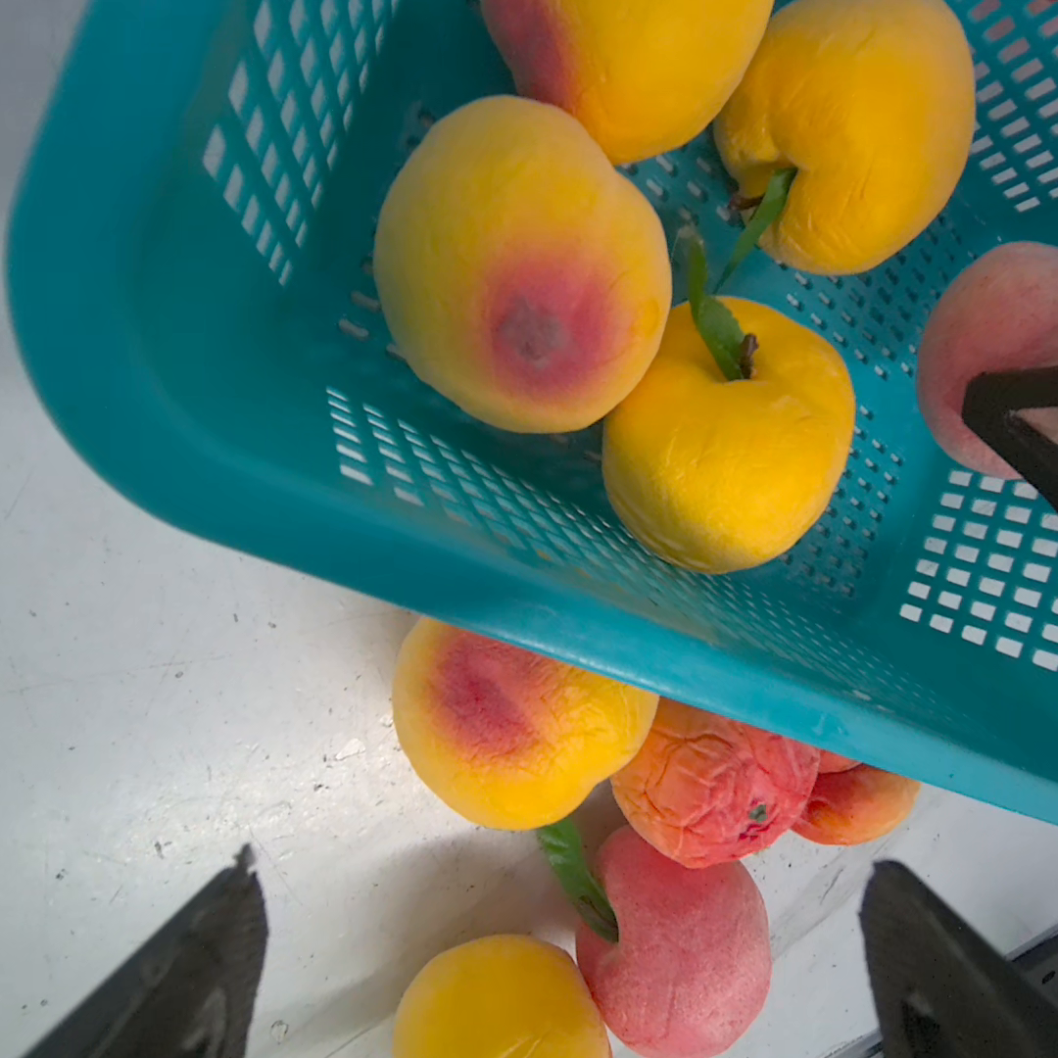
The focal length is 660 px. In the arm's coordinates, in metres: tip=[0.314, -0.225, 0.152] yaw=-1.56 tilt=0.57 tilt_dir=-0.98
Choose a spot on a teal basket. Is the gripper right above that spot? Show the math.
Teal basket: pixel (938, 644)
Going straight down, the gripper lands at: (343, 617)
Error right in the image ≈ 0.243 m
Error up in the image ≈ -0.035 m
Image right, in the arm's axes = (cos(yaw), sin(yaw)) = (cos(-1.56), sin(-1.56)) = (0.011, -1.000)
Image up, in the arm's axes = (-sin(yaw), cos(yaw)) = (1.000, 0.011)
Move = error right × image right + error up × image up = 0.243 × (0.011, -1.000) + (-0.035) × (1.000, 0.011) = (-0.032, -0.243) m
Goal = tip + move = (0.314, -0.225) + (-0.032, -0.243) = (0.282, -0.468) m
Length of the move = √((-0.032)² + (-0.243)²) = 0.245 m
Lined up (within 0.02 m)? 0.245 ≥ 0.02, so no
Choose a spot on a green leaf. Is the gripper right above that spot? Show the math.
Green leaf: pixel (572, 868)
Going straight down, the gripper lands at: (343, 617)
Error right in the image ≈ 0.076 m
Error up in the image ≈ -0.098 m
Image right, in the arm's axes = (cos(yaw), sin(yaw)) = (cos(-1.56), sin(-1.56)) = (0.011, -1.000)
Image up, in the arm's axes = (-sin(yaw), cos(yaw)) = (1.000, 0.011)
Move = error right × image right + error up × image up = 0.076 × (0.011, -1.000) + (-0.098) × (1.000, 0.011) = (-0.097, -0.077) m
Goal = tip + move = (0.314, -0.225) + (-0.097, -0.077) = (0.217, -0.302) m
Length of the move = √((-0.097)² + (-0.077)²) = 0.124 m
Lined up (within 0.02 m)? 0.124 ≥ 0.02, so no
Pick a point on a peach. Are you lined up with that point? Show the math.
Peach: pixel (520, 243)
Going straight down, the gripper lands at: (343, 617)
Error right in the image ≈ 0.026 m
Error up in the image ≈ 0.096 m
Image right, in the arm's axes = (cos(yaw), sin(yaw)) = (cos(-1.56), sin(-1.56)) = (0.011, -1.000)
Image up, in the arm's axes = (-sin(yaw), cos(yaw)) = (1.000, 0.011)
Move = error right × image right + error up × image up = 0.026 × (0.011, -1.000) + 0.096 × (1.000, 0.011) = (0.096, -0.025) m
Goal = tip + move = (0.314, -0.225) + (0.096, -0.025) = (0.410, -0.250) m
Length of the move = √(0.096² + (-0.025)²) = 0.099 m
Lined up (within 0.02 m)? 0.099 ≥ 0.02, so no
